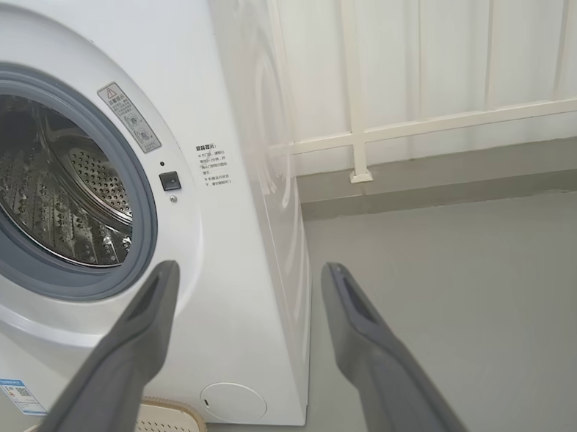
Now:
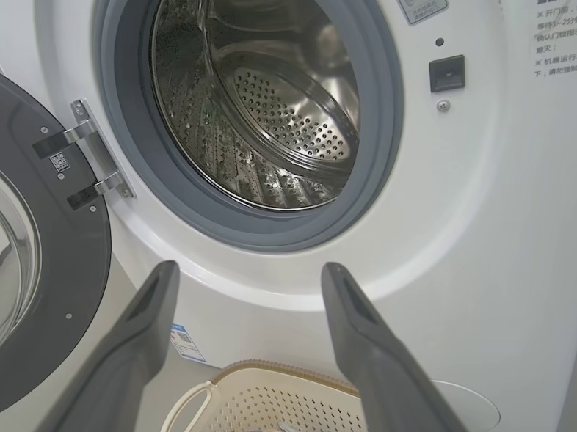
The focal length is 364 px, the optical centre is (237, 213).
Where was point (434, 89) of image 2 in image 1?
[165, 189]
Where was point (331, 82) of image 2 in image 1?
hidden
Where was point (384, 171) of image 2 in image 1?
[151, 238]
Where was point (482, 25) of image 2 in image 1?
[179, 157]
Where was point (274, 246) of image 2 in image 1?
[90, 297]
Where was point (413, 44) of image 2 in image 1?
[149, 164]
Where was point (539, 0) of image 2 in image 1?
[197, 149]
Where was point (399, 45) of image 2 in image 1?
[142, 164]
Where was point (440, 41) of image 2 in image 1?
[162, 163]
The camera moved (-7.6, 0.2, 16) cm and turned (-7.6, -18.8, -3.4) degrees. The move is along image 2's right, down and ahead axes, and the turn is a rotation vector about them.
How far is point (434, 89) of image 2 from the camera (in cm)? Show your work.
Match in image 1: (165, 189)
Lens distortion: small
Corrected for the turn = (165, 189) rotated by (7.6, 18.8, 3.4) degrees = (289, 139)
Shift in x = 289 - 434 = -145 px
Pixels from centre = 289 - 237 = 52 px
Depth = (focal length * move right - pixels from centre * move ahead) / shift = (364 * (-7.6) - 52 * 16) / (-145) = (-2766.4 - 832) / (-145) = -3598.4 / (-145) = 24.8 cm
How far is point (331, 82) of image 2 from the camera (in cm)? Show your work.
Match in image 1: hidden, so can't triangulate
Depth by eye ~ 59.3 cm
